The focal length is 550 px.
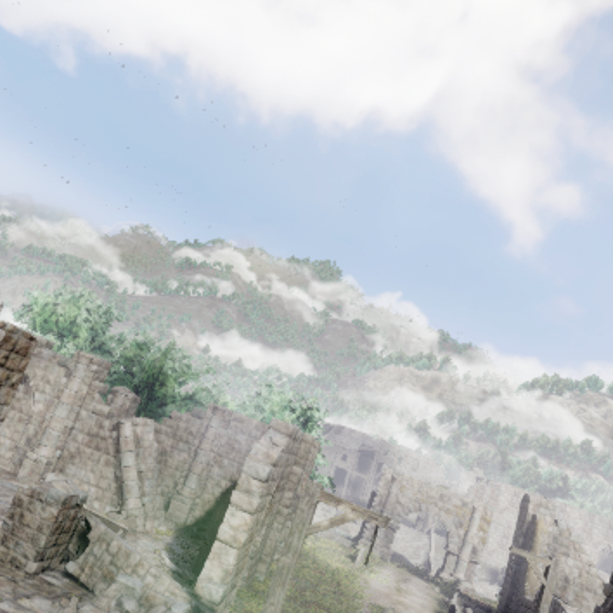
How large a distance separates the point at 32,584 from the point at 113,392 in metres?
16.7

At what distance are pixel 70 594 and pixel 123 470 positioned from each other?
9.71 m

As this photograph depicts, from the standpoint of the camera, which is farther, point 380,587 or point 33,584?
point 380,587

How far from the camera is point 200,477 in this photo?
88.3ft

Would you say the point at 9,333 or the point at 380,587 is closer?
the point at 9,333

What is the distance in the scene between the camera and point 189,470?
2694 cm

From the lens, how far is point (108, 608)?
8.39m

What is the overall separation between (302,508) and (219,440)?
62.1 ft

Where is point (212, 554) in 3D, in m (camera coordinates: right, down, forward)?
(-2.60, 6.76, 14.40)

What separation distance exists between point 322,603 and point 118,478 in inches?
381

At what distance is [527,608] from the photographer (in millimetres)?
26154

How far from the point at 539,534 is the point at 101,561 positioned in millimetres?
23330

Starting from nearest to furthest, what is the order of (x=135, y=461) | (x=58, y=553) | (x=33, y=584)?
(x=33, y=584), (x=58, y=553), (x=135, y=461)

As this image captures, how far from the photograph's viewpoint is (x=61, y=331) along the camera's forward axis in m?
40.2

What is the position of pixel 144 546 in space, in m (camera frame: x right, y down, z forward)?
(-6.03, 8.91, 19.41)

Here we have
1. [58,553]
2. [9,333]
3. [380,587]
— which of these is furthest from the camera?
[380,587]

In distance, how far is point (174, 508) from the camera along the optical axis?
26131 mm

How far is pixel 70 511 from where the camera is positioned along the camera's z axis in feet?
44.9

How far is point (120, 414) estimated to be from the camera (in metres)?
28.1

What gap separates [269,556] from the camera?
2108 cm

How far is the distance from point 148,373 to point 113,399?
3436 mm

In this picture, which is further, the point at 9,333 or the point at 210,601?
the point at 210,601

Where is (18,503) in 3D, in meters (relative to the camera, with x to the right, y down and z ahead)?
(-7.42, 5.08, 13.21)
